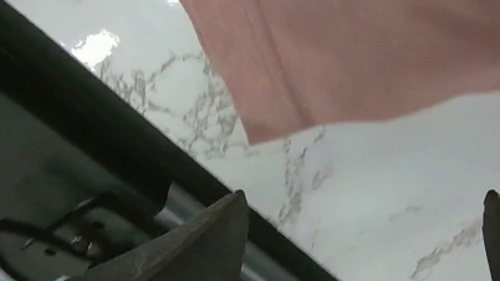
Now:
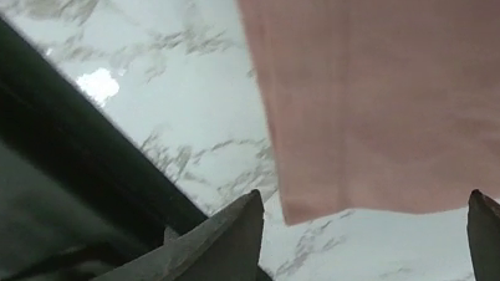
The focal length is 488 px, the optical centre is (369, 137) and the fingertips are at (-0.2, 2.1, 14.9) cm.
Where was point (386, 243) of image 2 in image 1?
[376, 172]
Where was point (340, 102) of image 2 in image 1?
out of view
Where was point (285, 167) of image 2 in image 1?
[232, 82]
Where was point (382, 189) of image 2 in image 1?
[340, 97]
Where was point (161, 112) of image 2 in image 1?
[103, 33]
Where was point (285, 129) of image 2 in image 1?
[213, 36]
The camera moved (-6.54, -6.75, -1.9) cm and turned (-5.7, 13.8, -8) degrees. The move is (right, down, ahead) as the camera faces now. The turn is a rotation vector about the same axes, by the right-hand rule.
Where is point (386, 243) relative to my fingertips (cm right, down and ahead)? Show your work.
Match in image 1: (376, 172)
Lens distortion: small
With the camera's turn undone = (376, 172) rotated by (5.7, -13.8, 8) degrees = (255, 116)
Disparity in x = 255 - 386 = -131 px
Pixels from centre = 255 - 369 = -114 px
Depth = (focal length * move right - pixels from centre * move ahead) / disparity = (488 * (-6.54) - (-114) * (-1.9)) / (-131) = (-3191.52 - 216.6) / (-131) = -3408.12 / (-131) = 26.0 cm
Right of the camera = (x - centre x) * depth / focal length = (386 - 369) * 26.0 / 488 = 0.9 cm
Down from the camera = (y - centre y) * depth / focal length = (243 - 137) * 26.0 / 488 = 5.6 cm
Offset = (right, down, depth) - fingertips = (0.9, 5.6, 26.0) - (-0.2, 2.1, 14.9) = (1.1, 3.5, 11.1) cm
Between the fingers? no
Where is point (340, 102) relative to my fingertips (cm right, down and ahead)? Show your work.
Match in image 1: out of view, so can't triangulate
Estimated depth ≈ 18.0 cm
Right of the camera = (x - centre x) * depth / focal length = (340 - 369) * 18.0 / 488 = -1.1 cm
Down from the camera = (y - centre y) * depth / focal length = (102 - 137) * 18.0 / 488 = -1.3 cm
Offset = (right, down, depth) - fingertips = (-1.1, -1.3, 18.0) - (-0.2, 2.1, 14.9) = (-0.9, -3.4, 3.1) cm
Between the fingers? no
